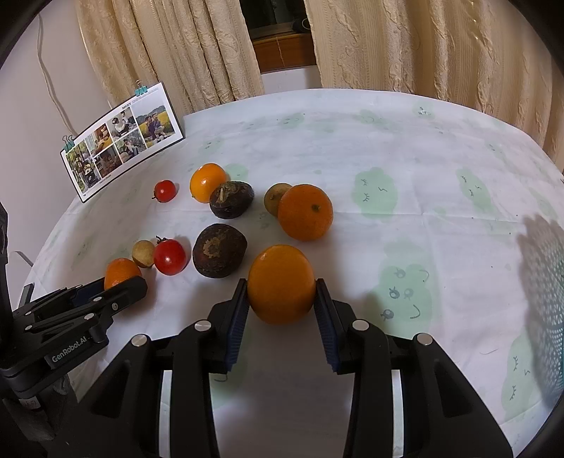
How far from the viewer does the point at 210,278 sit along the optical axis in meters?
0.15

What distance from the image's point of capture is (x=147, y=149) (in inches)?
14.53

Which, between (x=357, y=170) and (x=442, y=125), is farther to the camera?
(x=442, y=125)

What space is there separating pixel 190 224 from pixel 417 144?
0.28 metres

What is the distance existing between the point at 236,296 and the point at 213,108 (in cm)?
43.1

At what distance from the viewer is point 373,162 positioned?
209 mm

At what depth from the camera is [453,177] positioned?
0.567ft

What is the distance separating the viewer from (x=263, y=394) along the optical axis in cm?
9.5

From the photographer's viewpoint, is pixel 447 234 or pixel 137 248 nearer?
pixel 447 234

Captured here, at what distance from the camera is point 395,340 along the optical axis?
7.1cm

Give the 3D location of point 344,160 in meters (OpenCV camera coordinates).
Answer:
(0.071, -0.078, 0.220)

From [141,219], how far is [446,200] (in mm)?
336

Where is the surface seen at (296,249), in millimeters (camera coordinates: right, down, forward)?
(9, 10, 117)

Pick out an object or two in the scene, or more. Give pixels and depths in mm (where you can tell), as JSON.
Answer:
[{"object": "round table", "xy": [387, 147], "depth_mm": 224}, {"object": "white wall", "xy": [42, 105]}]

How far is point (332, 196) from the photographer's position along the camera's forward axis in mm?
187

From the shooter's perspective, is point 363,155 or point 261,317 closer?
point 261,317

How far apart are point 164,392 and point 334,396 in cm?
10.7

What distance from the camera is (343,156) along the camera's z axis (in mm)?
226
